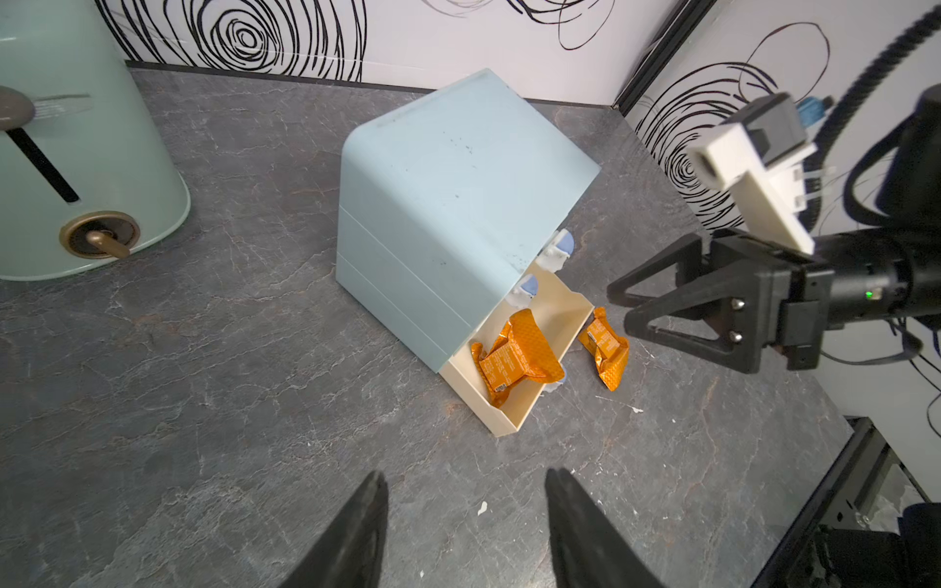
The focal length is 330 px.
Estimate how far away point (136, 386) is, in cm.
23.7
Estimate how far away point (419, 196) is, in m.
0.20
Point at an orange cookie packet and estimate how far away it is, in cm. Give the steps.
Position in the image: (521, 358)
Opposite edges: (479, 372), (547, 342)
Span in pixels = sqrt((547 - 479)^2 + (372 - 342)^2) = 74 px
Actual span ≈ 7.5 cm
Distance = focal length * actual span / span in pixels = 330 * 7.5 / 74 = 33.4 cm
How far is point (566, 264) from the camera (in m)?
0.46
